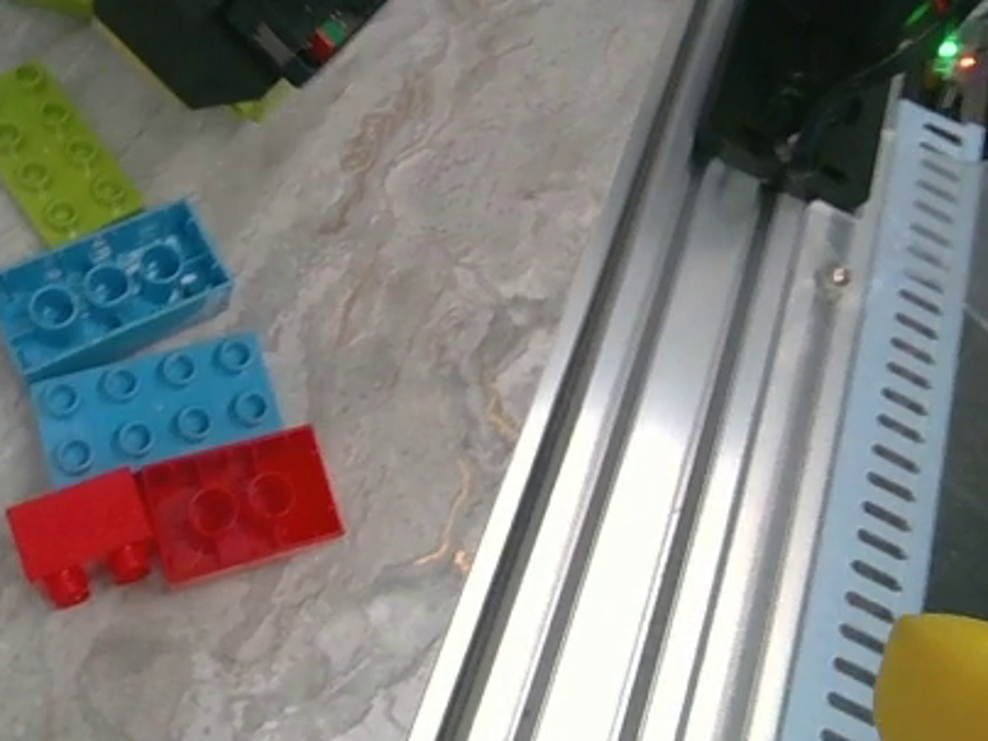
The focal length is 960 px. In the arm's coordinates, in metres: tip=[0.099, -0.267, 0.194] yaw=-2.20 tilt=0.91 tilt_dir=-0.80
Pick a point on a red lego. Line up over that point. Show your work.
Red lego: pixel (235, 505)
Going straight down, the gripper lands at: (261, 734)
Gap right in the picture: about -0.012 m
Gap up in the picture: about 0.056 m
Picture right, in the arm's axes = (cos(yaw), sin(yaw)) = (cos(-2.20), sin(-2.20)) = (-0.589, -0.808)
Picture up, in the arm's axes = (-sin(yaw), cos(yaw)) = (0.808, -0.589)
Move = gap right * picture right + gap up * picture up = -0.012 * (-0.589, -0.808) + 0.056 * (0.808, -0.589) = (0.052, -0.023) m
Target = tip + move = (0.099, -0.267) + (0.052, -0.023) = (0.151, -0.290) m
Length of the move = sqrt(0.052^2 + (-0.023)^2) = 0.057 m
Lined up before the move (within 0.02 m)? 0.057 >= 0.02, so no
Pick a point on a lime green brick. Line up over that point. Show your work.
Lime green brick: pixel (67, 184)
Going straight down, the gripper lands at: (261, 734)
Gap right in the picture: about -0.070 m
Gap up in the picture: about 0.153 m
Picture right, in the arm's axes = (cos(yaw), sin(yaw)) = (cos(-2.20), sin(-2.20)) = (-0.589, -0.808)
Picture up, in the arm's axes = (-sin(yaw), cos(yaw)) = (0.808, -0.589)
Move = gap right * picture right + gap up * picture up = -0.070 * (-0.589, -0.808) + 0.153 * (0.808, -0.589) = (0.165, -0.034) m
Target = tip + move = (0.099, -0.267) + (0.165, -0.034) = (0.264, -0.301) m
Length of the move = sqrt(0.165^2 + (-0.034)^2) = 0.168 m
Lined up before the move (within 0.02 m)? 0.168 >= 0.02, so no
